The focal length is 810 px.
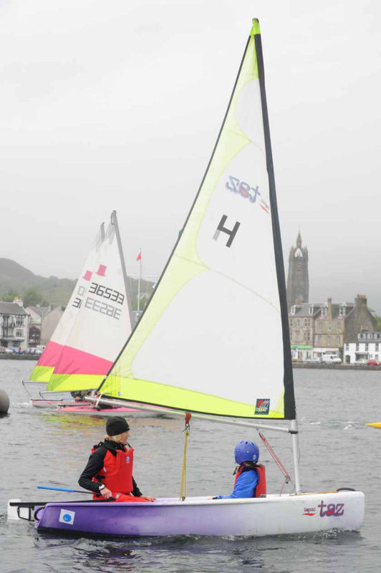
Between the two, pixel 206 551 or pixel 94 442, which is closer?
pixel 206 551

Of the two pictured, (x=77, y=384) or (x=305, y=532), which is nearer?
(x=305, y=532)

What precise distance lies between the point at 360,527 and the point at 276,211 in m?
5.74

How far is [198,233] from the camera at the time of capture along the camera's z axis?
1273 centimetres

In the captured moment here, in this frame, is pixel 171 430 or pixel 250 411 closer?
pixel 250 411

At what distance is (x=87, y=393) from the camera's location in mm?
35531

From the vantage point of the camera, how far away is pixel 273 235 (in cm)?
1258

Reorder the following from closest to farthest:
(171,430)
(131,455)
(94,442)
1. (131,455)
2. (94,442)
3. (171,430)

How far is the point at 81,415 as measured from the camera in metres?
35.2

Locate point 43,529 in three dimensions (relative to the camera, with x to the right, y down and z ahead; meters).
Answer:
(-2.25, 3.72, 12.44)

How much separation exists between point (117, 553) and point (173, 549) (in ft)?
2.90

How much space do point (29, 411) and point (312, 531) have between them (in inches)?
1148

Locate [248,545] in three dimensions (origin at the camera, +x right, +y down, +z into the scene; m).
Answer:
(0.90, 3.97, 12.48)

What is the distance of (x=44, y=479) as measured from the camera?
63.6 feet

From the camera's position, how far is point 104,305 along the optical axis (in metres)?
33.8

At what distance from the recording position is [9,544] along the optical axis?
12.5 m

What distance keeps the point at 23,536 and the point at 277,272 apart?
5.78 m

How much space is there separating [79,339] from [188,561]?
22592 millimetres

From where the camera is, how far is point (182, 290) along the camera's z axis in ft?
42.0

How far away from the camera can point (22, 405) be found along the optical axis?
43.8 m

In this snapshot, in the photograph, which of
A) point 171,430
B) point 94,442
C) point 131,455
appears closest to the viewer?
point 131,455

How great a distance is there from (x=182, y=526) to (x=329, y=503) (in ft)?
7.87

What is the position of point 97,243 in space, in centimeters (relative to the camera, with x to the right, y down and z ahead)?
(-403, -184, 3509)
